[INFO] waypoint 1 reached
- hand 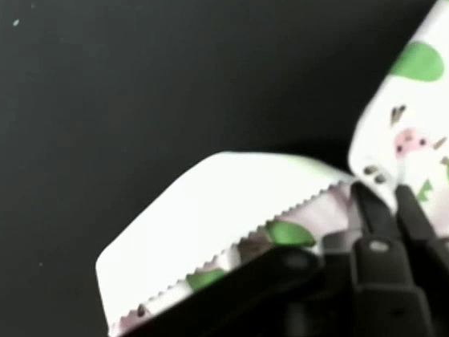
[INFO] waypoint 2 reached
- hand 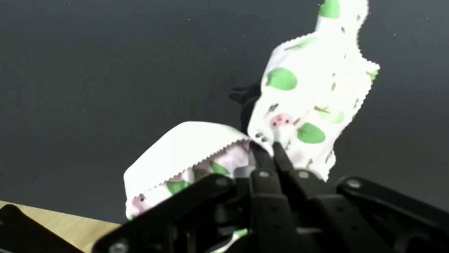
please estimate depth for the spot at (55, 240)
I'd estimate 13.1 in.
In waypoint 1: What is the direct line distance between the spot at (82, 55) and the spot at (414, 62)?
Around 4.4 in, point to point.
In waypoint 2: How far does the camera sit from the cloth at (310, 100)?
Around 6.9 in.
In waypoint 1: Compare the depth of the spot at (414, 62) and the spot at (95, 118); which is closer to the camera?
The closer one is the spot at (414, 62).
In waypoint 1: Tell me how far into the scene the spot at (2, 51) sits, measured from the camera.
Roughly 8.3 in.
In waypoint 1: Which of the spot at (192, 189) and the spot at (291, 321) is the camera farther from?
Farther: the spot at (192, 189)
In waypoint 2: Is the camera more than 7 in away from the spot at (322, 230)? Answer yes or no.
no
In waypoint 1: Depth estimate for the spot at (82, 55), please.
Somewhere near 8.2 in.
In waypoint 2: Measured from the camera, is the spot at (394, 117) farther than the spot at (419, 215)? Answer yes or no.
yes
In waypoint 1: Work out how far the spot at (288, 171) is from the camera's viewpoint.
Somewhere near 7.1 in.
